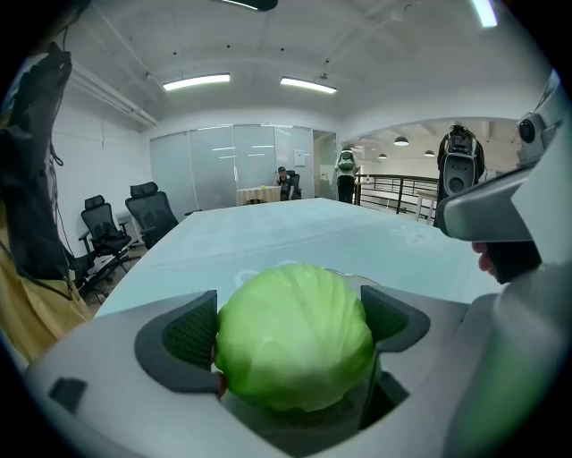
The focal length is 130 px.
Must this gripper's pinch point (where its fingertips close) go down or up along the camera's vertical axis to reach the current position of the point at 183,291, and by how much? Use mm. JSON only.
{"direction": "down", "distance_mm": 39}

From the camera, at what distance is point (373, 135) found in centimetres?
265.2

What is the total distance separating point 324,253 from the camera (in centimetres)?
24.7

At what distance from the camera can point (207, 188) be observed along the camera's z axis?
9.148 ft

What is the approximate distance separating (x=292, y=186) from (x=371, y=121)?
2550 millimetres

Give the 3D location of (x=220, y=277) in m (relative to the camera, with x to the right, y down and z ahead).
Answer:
(-0.106, 0.078, 0.194)

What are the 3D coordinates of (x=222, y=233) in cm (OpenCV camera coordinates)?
(-18.2, 1.6, 36.1)

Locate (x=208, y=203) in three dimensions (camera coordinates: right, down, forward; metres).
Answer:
(-1.845, -0.582, 2.896)

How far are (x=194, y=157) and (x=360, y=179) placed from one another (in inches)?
163.70

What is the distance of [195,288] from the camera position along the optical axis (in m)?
0.169

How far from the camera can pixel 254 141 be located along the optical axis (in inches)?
111.89

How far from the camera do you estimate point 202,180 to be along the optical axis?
2686 millimetres

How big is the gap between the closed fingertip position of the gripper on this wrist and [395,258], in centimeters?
21.3

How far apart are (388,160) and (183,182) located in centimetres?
506.3

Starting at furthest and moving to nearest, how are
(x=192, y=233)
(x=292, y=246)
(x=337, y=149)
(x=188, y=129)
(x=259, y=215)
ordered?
(x=337, y=149), (x=188, y=129), (x=259, y=215), (x=192, y=233), (x=292, y=246)

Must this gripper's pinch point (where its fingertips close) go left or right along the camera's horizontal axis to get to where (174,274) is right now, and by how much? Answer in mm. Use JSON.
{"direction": "left", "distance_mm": 208}

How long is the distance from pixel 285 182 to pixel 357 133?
7.908 ft

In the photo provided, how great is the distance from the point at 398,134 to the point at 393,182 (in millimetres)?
1232

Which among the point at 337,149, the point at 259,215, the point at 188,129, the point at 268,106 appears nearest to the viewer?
the point at 259,215

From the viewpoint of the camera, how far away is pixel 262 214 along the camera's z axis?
1.769ft

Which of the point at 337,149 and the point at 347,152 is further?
the point at 337,149

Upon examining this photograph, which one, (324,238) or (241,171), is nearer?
(324,238)

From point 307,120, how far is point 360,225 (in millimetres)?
3974

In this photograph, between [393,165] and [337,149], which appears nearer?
[393,165]

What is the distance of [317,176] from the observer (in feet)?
13.043

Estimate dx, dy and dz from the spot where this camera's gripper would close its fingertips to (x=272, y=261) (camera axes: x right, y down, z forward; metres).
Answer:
(-0.035, 0.005, 0.123)

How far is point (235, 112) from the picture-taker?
2.449 meters
